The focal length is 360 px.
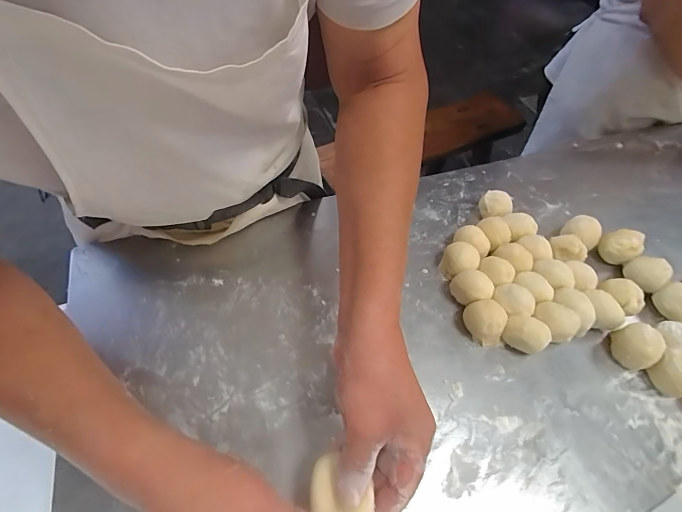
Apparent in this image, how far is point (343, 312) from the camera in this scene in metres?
0.28

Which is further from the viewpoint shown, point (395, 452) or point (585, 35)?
point (585, 35)

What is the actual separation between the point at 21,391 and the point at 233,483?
0.507 ft

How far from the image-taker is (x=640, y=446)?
339 mm

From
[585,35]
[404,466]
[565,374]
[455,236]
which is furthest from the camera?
[585,35]

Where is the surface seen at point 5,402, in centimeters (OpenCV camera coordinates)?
(-22.6, 9.9, 24.3)

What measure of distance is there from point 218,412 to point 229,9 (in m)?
0.32

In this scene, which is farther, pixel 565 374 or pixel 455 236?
pixel 455 236

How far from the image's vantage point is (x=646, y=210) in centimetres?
55.4

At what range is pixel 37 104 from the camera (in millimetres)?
181

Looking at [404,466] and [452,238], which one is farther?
[452,238]

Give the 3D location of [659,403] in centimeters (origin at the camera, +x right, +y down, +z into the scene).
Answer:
(31.3, 14.5, 36.4)

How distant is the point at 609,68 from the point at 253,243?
2.216ft

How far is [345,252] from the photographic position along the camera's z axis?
0.31 m

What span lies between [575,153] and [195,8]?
0.67m

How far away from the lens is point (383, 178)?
0.30m

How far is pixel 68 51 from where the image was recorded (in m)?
0.17

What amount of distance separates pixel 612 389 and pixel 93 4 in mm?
502

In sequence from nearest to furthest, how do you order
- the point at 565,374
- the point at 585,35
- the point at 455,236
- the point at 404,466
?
1. the point at 404,466
2. the point at 565,374
3. the point at 455,236
4. the point at 585,35

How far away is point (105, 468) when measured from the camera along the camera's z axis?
0.24 metres

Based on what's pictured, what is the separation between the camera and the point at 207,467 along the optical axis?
9.17 inches

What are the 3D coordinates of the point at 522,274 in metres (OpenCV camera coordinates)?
(0.207, 0.021, 0.418)

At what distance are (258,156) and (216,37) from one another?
138mm
